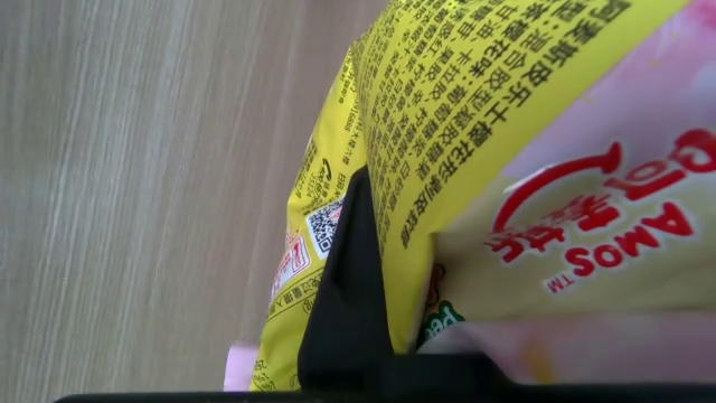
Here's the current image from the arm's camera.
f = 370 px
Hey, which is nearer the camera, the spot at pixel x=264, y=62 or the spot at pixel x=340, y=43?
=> the spot at pixel x=264, y=62
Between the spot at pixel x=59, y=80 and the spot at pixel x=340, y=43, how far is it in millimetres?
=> 321 mm
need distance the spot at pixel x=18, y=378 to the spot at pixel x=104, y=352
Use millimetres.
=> 55 mm
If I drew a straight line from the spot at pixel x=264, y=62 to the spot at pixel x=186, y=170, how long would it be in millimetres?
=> 144 mm
